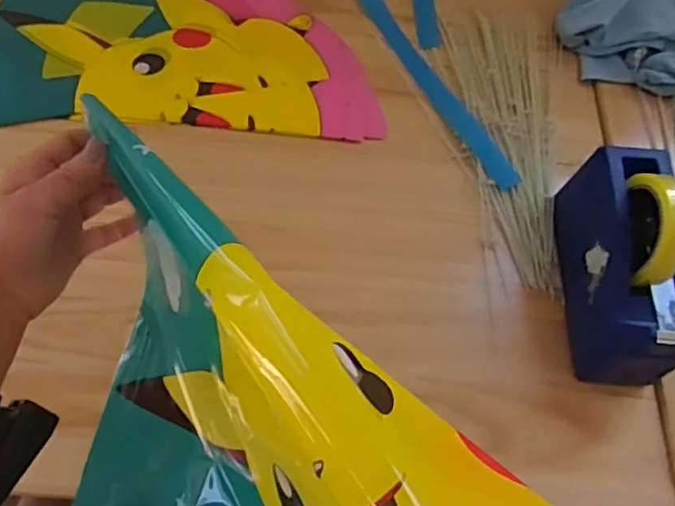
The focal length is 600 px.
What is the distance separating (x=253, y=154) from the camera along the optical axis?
0.65 meters

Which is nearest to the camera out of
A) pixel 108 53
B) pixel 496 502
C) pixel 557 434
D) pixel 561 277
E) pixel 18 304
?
pixel 496 502

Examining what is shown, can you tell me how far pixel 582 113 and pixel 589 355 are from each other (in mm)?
301

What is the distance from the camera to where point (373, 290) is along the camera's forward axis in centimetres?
58.8

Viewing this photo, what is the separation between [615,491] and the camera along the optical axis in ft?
1.79

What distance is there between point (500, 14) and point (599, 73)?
0.14 meters

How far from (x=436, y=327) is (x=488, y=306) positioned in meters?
0.07

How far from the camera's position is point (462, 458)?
0.23 metres

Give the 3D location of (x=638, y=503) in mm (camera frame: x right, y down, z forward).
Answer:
(257, 221, 541)

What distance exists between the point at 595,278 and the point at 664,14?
351 mm

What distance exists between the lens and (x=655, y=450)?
0.57 metres

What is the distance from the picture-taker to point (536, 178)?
68.2cm

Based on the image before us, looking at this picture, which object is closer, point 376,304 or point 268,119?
point 376,304

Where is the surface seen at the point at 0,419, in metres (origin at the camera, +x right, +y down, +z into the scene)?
(-0.205, 0.101, 0.334)

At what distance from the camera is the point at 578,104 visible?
75.4 centimetres

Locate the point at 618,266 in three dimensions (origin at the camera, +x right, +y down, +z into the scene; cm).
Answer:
(24.1, 1.6, 56.8)

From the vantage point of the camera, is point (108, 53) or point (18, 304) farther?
point (108, 53)

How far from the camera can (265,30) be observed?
747 mm

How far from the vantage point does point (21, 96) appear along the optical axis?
660mm

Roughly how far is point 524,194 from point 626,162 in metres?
0.10

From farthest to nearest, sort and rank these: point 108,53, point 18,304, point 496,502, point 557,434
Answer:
1. point 108,53
2. point 557,434
3. point 18,304
4. point 496,502

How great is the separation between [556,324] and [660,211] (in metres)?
0.14
